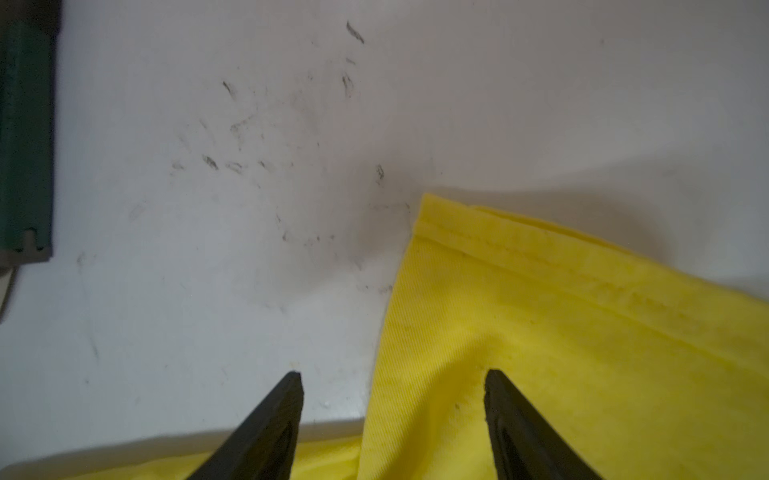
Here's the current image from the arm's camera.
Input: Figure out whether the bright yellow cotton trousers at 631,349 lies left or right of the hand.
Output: right
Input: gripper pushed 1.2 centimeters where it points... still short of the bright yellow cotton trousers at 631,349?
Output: yes
